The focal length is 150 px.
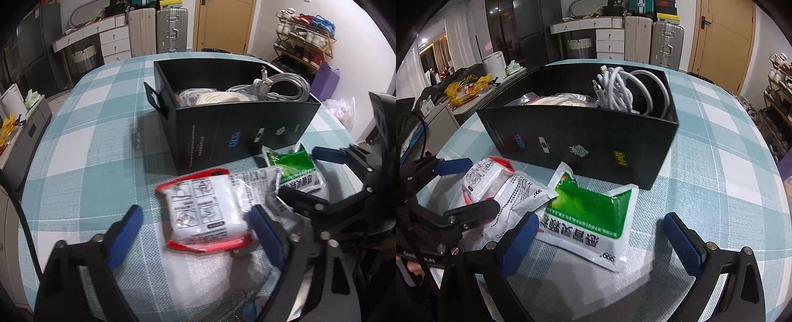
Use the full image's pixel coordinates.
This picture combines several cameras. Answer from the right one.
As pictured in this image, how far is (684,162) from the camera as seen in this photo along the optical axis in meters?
0.153

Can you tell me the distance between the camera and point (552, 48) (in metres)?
1.552

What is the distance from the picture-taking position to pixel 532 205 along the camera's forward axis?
110 mm

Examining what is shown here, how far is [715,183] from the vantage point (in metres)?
0.135

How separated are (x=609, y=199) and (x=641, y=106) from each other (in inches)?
5.15

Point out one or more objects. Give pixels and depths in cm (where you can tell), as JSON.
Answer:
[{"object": "silver packet", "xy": [517, 201], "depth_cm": 11.2}, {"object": "side counter", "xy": [462, 108]}]

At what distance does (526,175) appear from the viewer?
13.9 cm

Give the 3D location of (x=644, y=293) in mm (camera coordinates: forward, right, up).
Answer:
(82, 31, -89)

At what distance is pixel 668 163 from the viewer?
0.153 meters

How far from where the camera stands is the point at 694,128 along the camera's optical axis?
0.628 ft

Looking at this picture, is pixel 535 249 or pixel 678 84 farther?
pixel 678 84

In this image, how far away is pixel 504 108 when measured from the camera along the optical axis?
96 mm

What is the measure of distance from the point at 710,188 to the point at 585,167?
0.132 metres

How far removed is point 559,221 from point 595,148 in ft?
0.202

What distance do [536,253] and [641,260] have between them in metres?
0.083

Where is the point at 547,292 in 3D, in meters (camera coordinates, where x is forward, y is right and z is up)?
(0.082, -0.041, -0.091)

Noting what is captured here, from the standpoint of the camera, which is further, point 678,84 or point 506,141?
point 678,84

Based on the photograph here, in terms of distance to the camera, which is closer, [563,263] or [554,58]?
[563,263]
